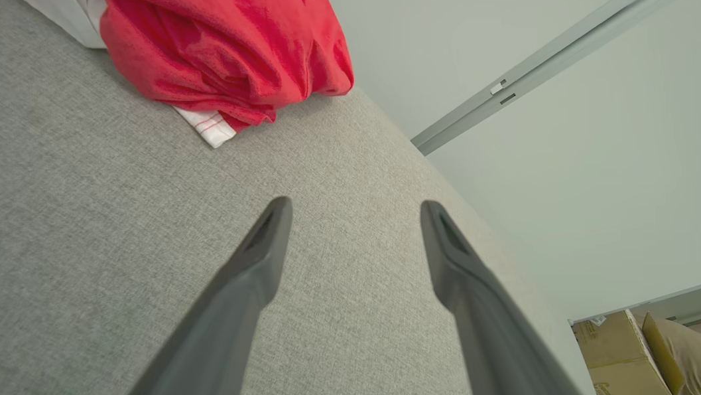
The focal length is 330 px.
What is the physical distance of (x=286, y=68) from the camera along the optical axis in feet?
0.635

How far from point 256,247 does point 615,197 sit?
963mm

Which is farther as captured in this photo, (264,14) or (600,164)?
(600,164)

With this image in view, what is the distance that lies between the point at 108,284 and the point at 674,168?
101.7cm

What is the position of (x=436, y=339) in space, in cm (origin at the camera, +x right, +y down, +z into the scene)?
(7.1, 11.7, 26.7)

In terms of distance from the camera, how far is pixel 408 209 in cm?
33.1

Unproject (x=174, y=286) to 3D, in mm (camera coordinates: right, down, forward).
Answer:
(-81, 41, 146)

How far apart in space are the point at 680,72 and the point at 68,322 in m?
0.918

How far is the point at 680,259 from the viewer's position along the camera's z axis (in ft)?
2.830

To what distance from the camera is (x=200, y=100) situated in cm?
18.3

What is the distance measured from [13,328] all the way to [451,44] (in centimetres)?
66.1

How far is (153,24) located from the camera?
0.156 meters

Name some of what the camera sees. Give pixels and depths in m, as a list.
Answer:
- garment [221,37]: 0.160 m
- cardboard box [618,362]: 1.006 m

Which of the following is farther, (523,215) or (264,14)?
(523,215)

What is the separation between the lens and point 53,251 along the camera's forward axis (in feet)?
0.393

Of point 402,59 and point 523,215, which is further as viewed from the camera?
point 523,215

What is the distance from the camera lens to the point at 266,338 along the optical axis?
0.167 m

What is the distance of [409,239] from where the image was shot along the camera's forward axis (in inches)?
12.01
